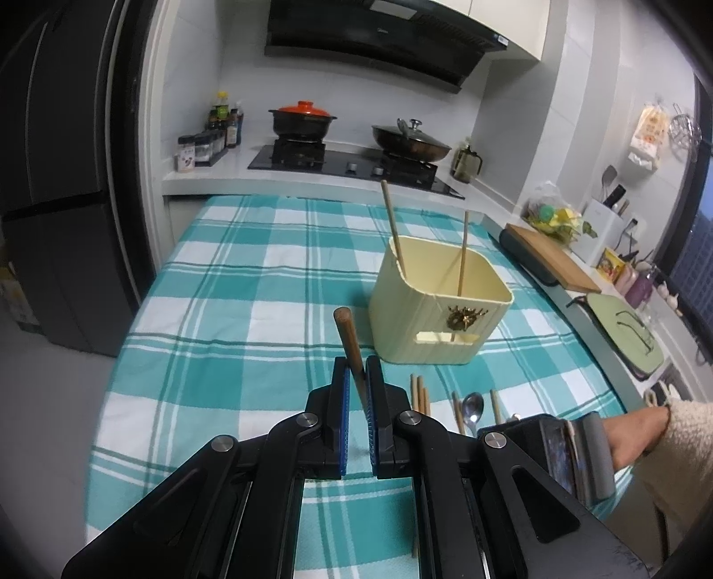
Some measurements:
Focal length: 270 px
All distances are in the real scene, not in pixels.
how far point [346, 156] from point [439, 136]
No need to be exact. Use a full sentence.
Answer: Going straight from point [346, 156] to point [439, 136] covers 0.52 meters.
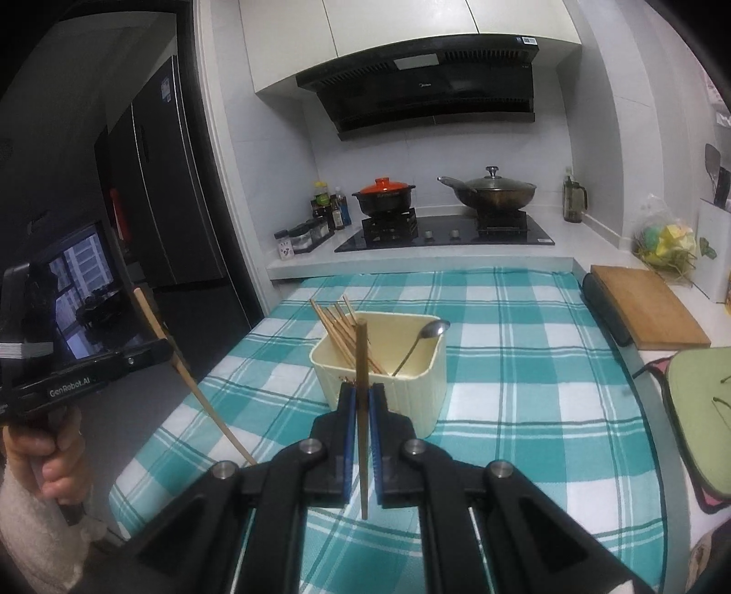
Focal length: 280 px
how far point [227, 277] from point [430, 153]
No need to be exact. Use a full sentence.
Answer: Going straight from point [227, 277] to point [430, 153] covers 1.03 meters.
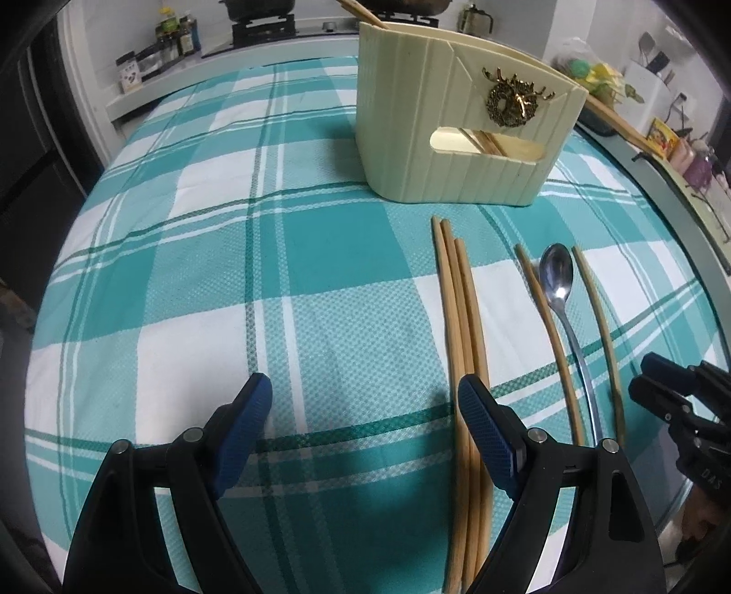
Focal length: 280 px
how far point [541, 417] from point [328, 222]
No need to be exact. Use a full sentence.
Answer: Going straight from point [541, 417] to point [328, 222] covers 0.18 meters.
